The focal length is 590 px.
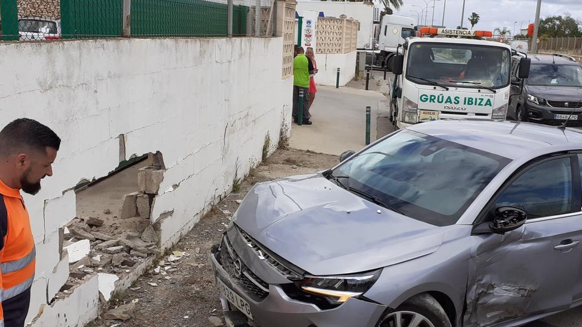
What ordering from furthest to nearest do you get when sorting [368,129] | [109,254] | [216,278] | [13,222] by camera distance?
1. [368,129]
2. [109,254]
3. [216,278]
4. [13,222]

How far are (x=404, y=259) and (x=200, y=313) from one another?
1886 mm

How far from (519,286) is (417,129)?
175 centimetres

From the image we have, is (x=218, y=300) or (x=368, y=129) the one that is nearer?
(x=218, y=300)

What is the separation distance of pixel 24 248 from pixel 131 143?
2.79m

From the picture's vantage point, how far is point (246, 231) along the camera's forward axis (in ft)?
13.8

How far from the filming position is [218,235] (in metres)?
6.55

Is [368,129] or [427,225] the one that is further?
[368,129]

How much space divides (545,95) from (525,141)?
10938mm

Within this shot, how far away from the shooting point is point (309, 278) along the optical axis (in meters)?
3.58

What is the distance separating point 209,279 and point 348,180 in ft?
5.15

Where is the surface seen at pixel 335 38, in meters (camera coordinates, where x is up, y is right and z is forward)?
(5.28, 1.90, 24.94)

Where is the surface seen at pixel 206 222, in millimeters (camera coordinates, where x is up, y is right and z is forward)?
(-691, -986, 6915)

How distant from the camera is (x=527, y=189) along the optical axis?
14.6 feet

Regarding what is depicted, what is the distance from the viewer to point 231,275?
4.14 meters

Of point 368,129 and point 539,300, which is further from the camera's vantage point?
point 368,129

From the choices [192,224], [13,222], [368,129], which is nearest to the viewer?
[13,222]

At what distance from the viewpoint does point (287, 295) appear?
363 centimetres

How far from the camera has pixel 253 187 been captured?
509 centimetres

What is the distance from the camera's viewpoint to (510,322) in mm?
4351

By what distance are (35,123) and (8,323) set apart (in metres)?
0.81

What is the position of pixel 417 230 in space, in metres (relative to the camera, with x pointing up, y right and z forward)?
(-0.45, 0.85, 3.93)

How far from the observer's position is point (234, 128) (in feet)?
27.0
